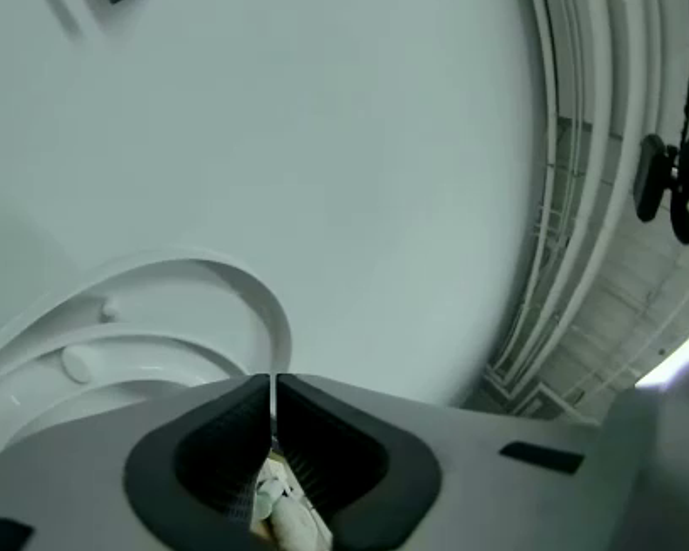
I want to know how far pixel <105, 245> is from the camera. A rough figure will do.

It's 0.25m away.

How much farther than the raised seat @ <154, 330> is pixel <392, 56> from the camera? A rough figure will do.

Roughly 0.24m.

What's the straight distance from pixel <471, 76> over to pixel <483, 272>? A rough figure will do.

I get 0.92m.

